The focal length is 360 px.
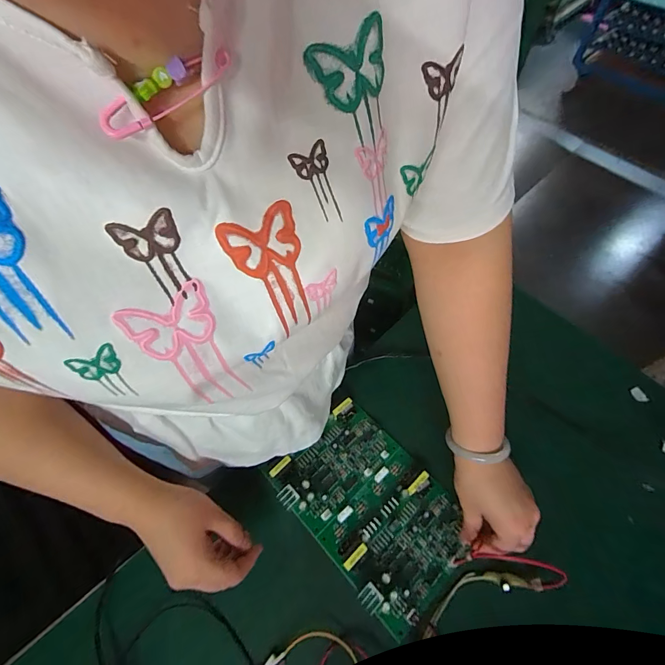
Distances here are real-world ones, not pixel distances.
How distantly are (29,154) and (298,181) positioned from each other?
0.11 meters

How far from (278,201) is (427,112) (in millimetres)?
92

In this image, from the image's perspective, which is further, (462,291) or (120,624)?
(120,624)

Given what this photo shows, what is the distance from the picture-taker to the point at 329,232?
0.644 ft

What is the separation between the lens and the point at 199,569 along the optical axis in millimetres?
331

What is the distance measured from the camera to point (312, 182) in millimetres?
183

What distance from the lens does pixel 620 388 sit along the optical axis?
540 mm

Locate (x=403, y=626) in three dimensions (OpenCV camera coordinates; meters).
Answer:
(0.076, 0.313, 0.385)

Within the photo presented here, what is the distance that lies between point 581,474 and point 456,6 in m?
0.62

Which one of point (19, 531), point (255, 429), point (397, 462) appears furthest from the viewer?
point (19, 531)

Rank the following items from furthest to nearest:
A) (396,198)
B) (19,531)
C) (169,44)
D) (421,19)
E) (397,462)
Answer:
1. (19,531)
2. (397,462)
3. (396,198)
4. (421,19)
5. (169,44)

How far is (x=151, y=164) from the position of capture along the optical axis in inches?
6.11

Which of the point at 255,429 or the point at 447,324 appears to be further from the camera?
the point at 255,429

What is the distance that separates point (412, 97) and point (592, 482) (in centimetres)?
60.5

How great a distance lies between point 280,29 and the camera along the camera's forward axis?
0.15 m

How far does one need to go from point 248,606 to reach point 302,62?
49.4cm

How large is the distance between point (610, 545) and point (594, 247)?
1.91 m

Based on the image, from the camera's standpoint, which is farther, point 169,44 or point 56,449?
point 56,449

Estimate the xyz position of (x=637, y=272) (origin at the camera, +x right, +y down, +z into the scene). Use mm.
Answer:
(1465, -290, 1737)

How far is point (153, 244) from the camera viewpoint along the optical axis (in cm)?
17.1

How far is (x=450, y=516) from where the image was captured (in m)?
0.44

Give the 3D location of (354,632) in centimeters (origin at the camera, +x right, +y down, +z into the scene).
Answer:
(2.3, 31.8, 38.4)

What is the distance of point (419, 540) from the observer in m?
0.43
